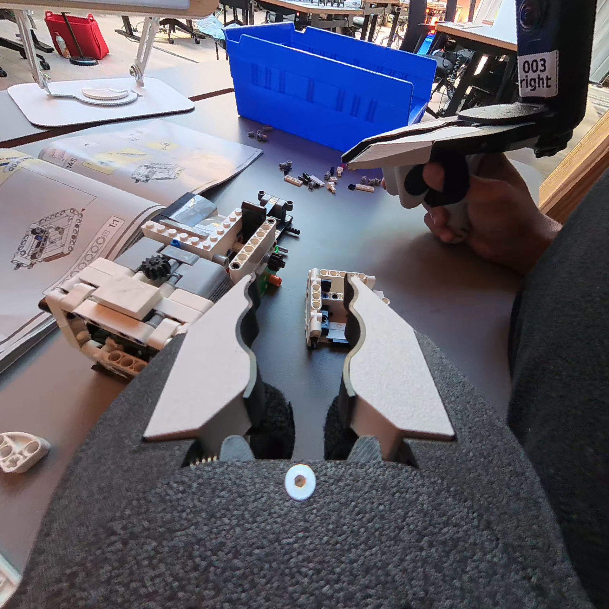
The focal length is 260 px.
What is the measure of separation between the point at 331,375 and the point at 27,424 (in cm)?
18.0

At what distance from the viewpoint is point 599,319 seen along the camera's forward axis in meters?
0.139

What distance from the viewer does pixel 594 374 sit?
132 millimetres

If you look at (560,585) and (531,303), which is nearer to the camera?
(560,585)

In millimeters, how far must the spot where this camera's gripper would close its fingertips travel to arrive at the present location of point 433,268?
179

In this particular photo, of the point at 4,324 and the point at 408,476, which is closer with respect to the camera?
the point at 408,476

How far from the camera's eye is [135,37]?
11.041 feet

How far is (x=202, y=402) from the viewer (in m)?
0.069

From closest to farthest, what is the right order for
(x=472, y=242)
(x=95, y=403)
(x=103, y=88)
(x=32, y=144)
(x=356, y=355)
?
(x=356, y=355), (x=95, y=403), (x=472, y=242), (x=32, y=144), (x=103, y=88)

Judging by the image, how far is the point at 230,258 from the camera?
0.609 ft

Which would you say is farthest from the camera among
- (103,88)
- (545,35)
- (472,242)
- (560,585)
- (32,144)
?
(103,88)

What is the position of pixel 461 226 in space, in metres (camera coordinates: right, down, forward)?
(0.166, -0.083, 0.272)

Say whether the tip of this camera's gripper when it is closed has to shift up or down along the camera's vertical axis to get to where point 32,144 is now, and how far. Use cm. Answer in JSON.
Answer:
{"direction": "up", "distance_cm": 17.8}

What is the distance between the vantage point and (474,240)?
277mm

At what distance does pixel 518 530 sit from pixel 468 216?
28.5 centimetres

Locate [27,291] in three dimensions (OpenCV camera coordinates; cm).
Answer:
(-20.1, -0.9, 18.6)

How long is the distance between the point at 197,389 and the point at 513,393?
22.2 cm

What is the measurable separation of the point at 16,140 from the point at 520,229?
0.573 meters

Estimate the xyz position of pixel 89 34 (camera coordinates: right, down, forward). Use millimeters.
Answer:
(-2172, -2734, 2583)

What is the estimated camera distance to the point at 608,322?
13.5cm

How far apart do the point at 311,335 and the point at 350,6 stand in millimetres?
4269

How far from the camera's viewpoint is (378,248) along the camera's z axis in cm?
27.6

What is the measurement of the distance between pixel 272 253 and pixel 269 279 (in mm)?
39

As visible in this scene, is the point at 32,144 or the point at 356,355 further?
the point at 32,144

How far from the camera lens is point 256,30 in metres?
0.407

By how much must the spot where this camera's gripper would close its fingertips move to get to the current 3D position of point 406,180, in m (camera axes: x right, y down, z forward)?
(0.090, -0.095, 0.073)

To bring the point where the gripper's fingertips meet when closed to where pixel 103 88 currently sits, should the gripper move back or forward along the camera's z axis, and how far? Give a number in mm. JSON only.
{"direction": "forward", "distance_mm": 255}
